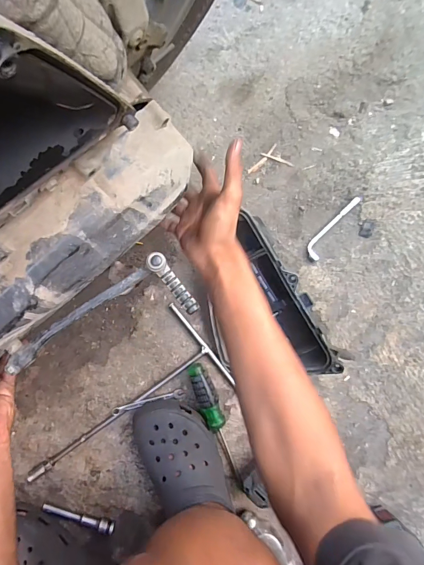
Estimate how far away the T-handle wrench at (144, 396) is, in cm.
59.3
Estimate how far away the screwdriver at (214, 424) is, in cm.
57.4
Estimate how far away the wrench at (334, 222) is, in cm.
57.2
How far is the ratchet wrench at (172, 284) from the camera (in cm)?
33.7
